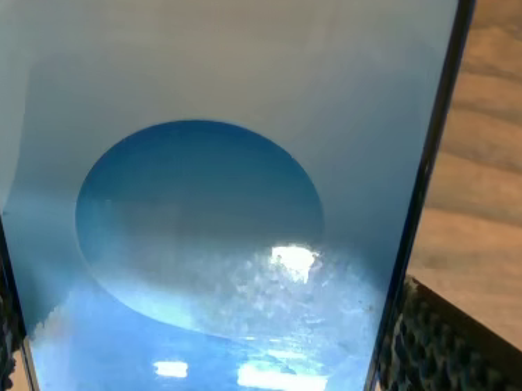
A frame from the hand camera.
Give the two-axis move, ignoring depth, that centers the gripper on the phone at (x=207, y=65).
Right: 0.1 cm, up: 5.1 cm.
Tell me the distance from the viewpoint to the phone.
About 7.2 cm.
